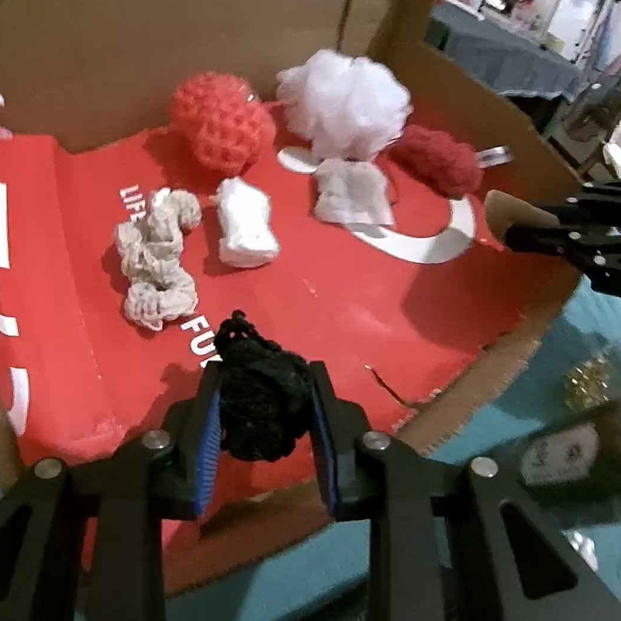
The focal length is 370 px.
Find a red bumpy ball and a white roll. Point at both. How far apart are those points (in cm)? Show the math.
Red bumpy ball: at (219, 124), depth ≈ 18.6 cm
White roll: at (246, 225), depth ≈ 17.9 cm
Difference in the image plane ≈ 6.0 cm
Depth difference = 18.6 − 17.9 = 0.7 cm
Distance = √(difference in the image plane² + depth difference²) = √(6.0² + 0.7²) = 6.0 cm
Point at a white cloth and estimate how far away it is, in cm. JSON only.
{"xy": [352, 195], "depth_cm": 20.9}
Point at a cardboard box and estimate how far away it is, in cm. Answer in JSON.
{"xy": [157, 17], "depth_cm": 17.8}
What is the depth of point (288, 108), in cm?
24.6
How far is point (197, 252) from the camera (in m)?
0.193
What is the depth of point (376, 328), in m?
0.179
